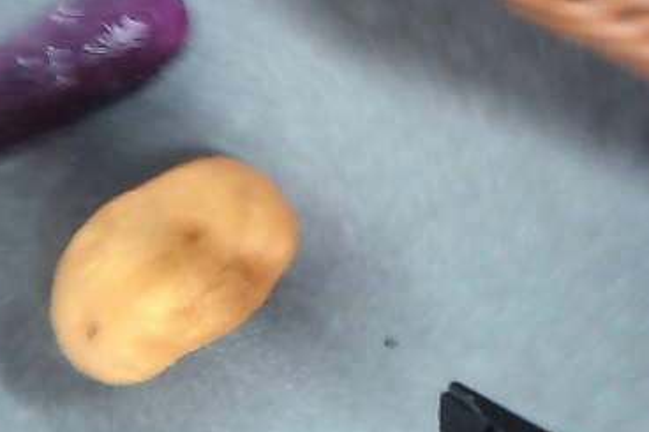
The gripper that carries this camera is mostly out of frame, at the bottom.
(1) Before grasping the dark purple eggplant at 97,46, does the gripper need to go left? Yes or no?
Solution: Yes.
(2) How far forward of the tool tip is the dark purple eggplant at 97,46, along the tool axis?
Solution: I'd say 20.1 centimeters.
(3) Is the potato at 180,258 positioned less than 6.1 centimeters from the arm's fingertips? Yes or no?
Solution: No.
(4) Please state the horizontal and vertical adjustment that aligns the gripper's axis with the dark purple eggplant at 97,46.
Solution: It's 4.3 centimeters to the left and 3.8 centimeters up in the gripper's frame.
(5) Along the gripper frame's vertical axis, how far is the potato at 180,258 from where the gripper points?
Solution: The gripper's vertical error to the potato at 180,258, expressed in its own frame, is 2.3 centimeters down.
